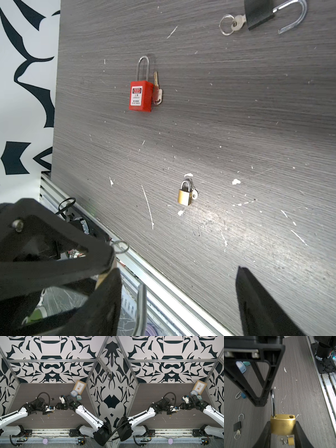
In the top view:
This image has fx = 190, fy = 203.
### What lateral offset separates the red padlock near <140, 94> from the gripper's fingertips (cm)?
left 6.5

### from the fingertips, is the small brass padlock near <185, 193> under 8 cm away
No

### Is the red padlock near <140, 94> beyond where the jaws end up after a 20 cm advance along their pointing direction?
Yes

